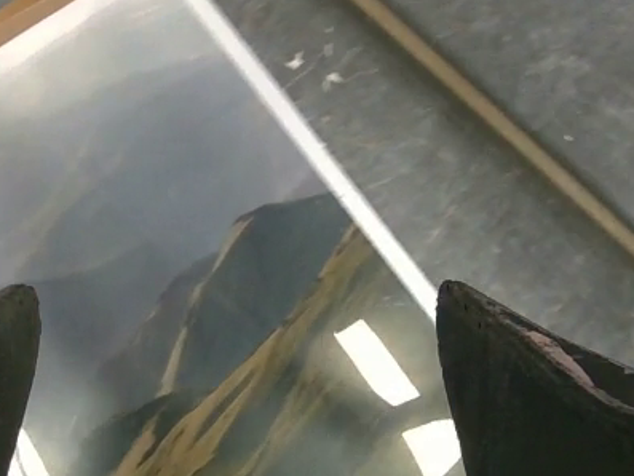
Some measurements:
Q1. How much farther from the camera is the spot at <369, 61> than the spot at <610, 411>?
A: 336 mm B: 1039 mm C: 591 mm
A1. A

Q2. Nearer to camera: the spot at <507, 29>, or the spot at <329, 409>?
A: the spot at <329, 409> B: the spot at <507, 29>
A2. A

Q3. Given the spot at <523, 372> and the spot at <337, 269>, return the one farther from the camera.
A: the spot at <337, 269> B: the spot at <523, 372>
A3. A

Q4. Judging from the image, how far is the spot at <610, 411> from the spot at <507, 29>?
A: 187 mm B: 409 mm
A4. B

Q5. Let me check the distance from the spot at <329, 409> to the spot at <337, 269>.
A: 143 mm B: 42 mm C: 23 mm D: 77 mm
A5. D

Q6. what depth is the spot at <64, 342> at
A: 345 mm B: 509 mm C: 234 mm
A6. A

